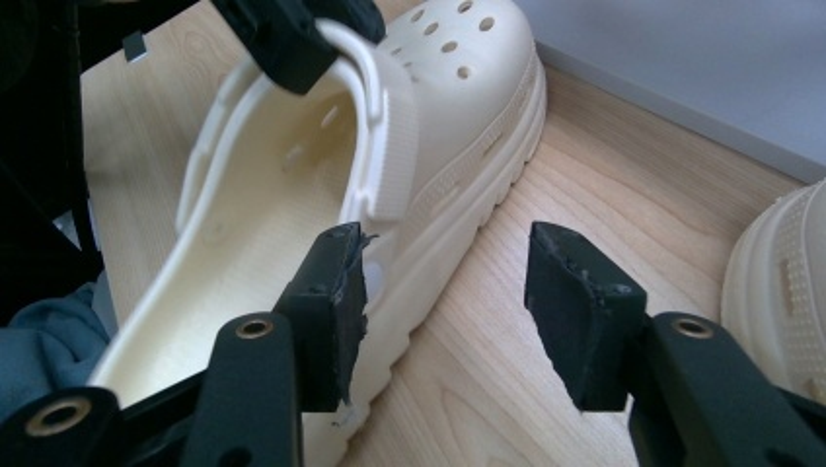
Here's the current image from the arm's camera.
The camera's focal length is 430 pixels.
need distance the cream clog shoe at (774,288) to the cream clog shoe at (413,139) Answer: They're about 12.5 cm apart.
